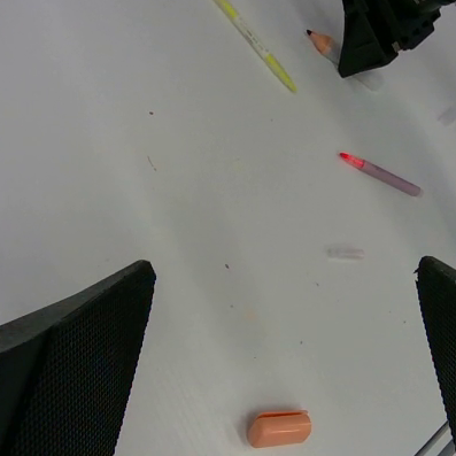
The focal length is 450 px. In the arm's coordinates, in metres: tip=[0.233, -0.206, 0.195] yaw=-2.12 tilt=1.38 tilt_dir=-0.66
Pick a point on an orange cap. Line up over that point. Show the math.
Orange cap: at (280, 429)
Spot straight below the gripper: (145, 353)
Error right in the image ≈ 0.092 m
Error up in the image ≈ -0.045 m
Image right, in the arm's axes = (cos(yaw), sin(yaw)) = (cos(-2.12), sin(-2.12)) = (-0.522, -0.853)
Image up, in the arm's axes = (-sin(yaw), cos(yaw)) = (0.853, -0.522)
Move = error right * image right + error up * image up = 0.092 * (-0.522, -0.853) + (-0.045) * (0.853, -0.522) = (-0.086, -0.055) m
Goal = tip + move = (0.233, -0.206) + (-0.086, -0.055) = (0.147, -0.261) m
Distance to move = sqrt((-0.086)^2 + (-0.055)^2) = 0.102 m
Lined up before the move (within 0.02 m)? 0.102 >= 0.02, so no
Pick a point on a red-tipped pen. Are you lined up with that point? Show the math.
Red-tipped pen: at (379, 174)
Spot straight below the gripper: (145, 353)
Error right in the image ≈ 0.208 m
Error up in the image ≈ 0.192 m
Image right, in the arm's axes = (cos(yaw), sin(yaw)) = (cos(-2.12), sin(-2.12)) = (-0.522, -0.853)
Image up, in the arm's axes = (-sin(yaw), cos(yaw)) = (0.853, -0.522)
Move = error right * image right + error up * image up = 0.208 * (-0.522, -0.853) + 0.192 * (0.853, -0.522) = (0.055, -0.278) m
Goal = tip + move = (0.233, -0.206) + (0.055, -0.278) = (0.288, -0.484) m
Distance to move = sqrt(0.055^2 + (-0.278)^2) = 0.283 m
Lined up (within 0.02 m)? 0.283 >= 0.02, so no
